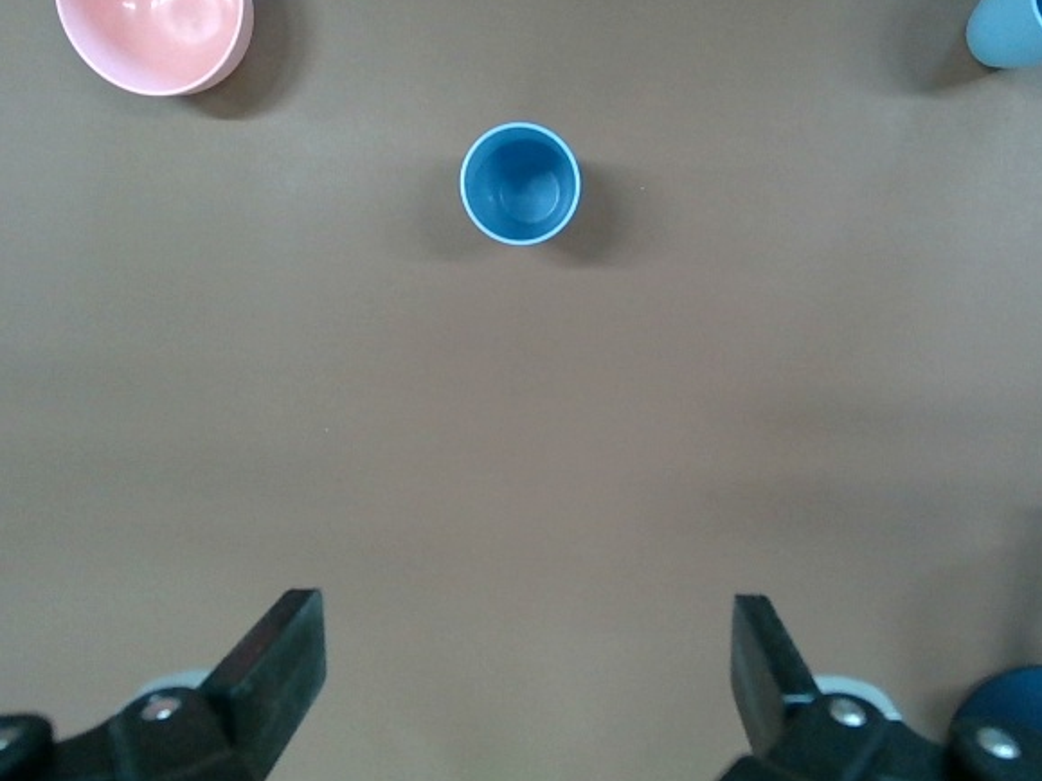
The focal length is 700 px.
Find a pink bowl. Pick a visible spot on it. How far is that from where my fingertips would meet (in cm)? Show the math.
Where the fingertips would meet: at (534, 610), depth ~ 16.4 cm
Pink bowl: at (150, 4), depth ~ 53.0 cm
Forward = object depth - fingertip depth = 53.0 - 16.4 = 36.6 cm
Right of the fingertips ~ -32.0 cm
Down from the fingertips ~ -33.1 cm
Total distance = sqrt(forward**2 + right**2 + down**2) = sqrt(36.6**2 + (-32.0)**2 + (-33.1)**2) = 58.8 cm
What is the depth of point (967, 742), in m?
0.096
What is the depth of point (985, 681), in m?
0.627
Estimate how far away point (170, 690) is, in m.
0.110
